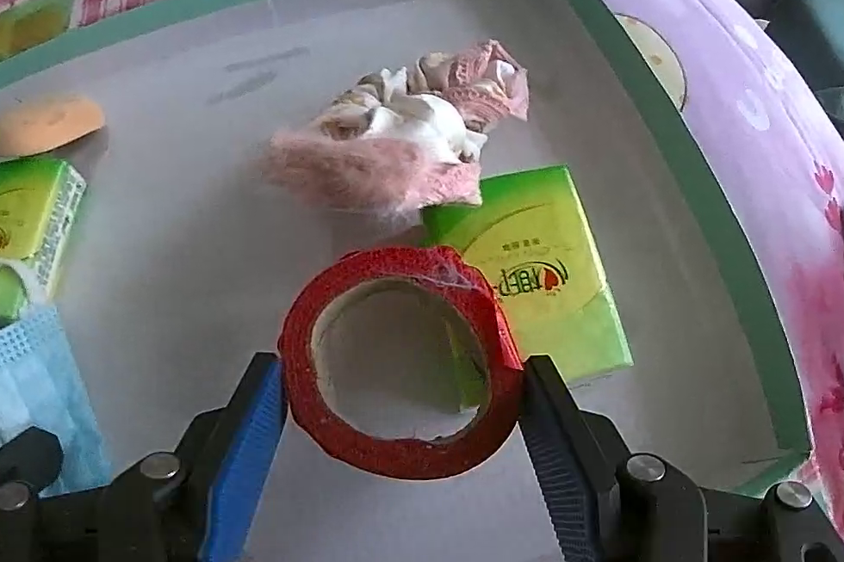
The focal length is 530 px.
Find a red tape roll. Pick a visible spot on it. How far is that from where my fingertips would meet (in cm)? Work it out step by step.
Where the fingertips would meet: at (400, 372), depth ≈ 12.9 cm
Red tape roll: at (441, 273), depth ≈ 12.3 cm
Ahead = object depth − fingertip depth = 12.3 − 12.9 = -0.6 cm
Right of the fingertips ≈ 0.9 cm
Down from the fingertips ≈ -2.6 cm
Distance = √(ahead² + right² + down²) = √((-0.6)² + 0.9² + (-2.6)²) = 2.8 cm
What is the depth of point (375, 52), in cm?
21.3
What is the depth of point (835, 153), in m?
0.20
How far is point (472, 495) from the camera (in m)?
0.14
